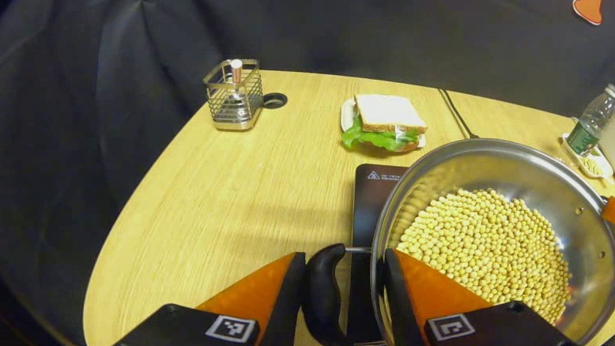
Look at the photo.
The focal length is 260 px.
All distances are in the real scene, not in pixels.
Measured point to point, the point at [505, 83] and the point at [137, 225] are 87.7 cm apart.
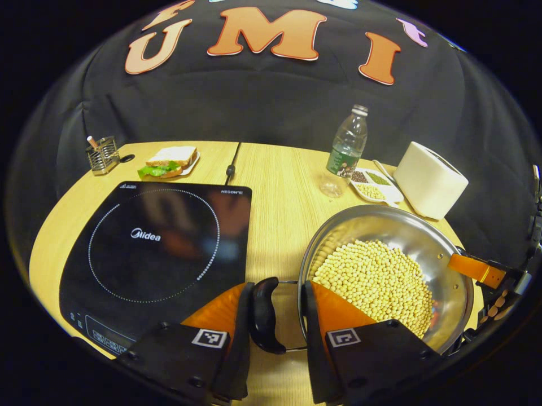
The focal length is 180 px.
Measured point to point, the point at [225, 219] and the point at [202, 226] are 3.4 cm apart.
